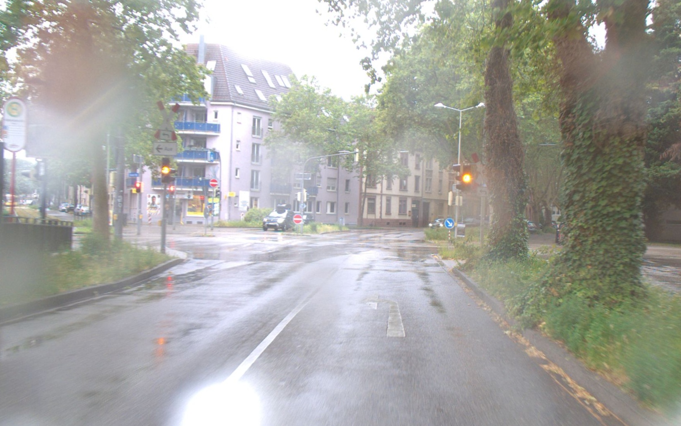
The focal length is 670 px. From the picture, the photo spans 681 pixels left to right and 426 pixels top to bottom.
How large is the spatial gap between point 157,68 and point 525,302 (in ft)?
55.3

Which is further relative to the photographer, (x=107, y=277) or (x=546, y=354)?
(x=107, y=277)

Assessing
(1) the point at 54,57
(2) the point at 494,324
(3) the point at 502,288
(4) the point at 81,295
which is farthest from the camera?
(1) the point at 54,57

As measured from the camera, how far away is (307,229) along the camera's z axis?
50889mm

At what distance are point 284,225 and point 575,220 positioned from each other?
36531 millimetres

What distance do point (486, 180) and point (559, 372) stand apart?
15215 mm

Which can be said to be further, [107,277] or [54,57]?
[54,57]

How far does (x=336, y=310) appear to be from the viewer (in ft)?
35.5

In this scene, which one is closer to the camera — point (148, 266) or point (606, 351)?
point (606, 351)

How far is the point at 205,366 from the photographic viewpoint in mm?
6860

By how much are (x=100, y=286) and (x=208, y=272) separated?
126 ft

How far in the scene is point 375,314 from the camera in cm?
1050

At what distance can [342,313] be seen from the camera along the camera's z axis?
10.5 metres

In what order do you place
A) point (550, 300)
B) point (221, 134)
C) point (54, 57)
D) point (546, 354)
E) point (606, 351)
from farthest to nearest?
point (221, 134) > point (54, 57) > point (550, 300) > point (546, 354) > point (606, 351)

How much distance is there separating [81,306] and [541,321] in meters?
7.64

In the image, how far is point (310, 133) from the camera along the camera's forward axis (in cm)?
6628

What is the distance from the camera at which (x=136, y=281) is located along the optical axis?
14.2m

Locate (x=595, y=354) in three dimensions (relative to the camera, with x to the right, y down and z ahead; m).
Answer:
(2.47, 1.30, 6.37)

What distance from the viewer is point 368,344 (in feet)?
26.7

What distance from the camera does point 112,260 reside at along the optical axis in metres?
16.1

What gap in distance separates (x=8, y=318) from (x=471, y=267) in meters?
11.4

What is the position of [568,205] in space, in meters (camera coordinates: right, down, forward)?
(3.34, -0.11, 9.68)

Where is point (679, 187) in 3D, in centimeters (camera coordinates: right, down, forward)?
(2661, -194, 5143)
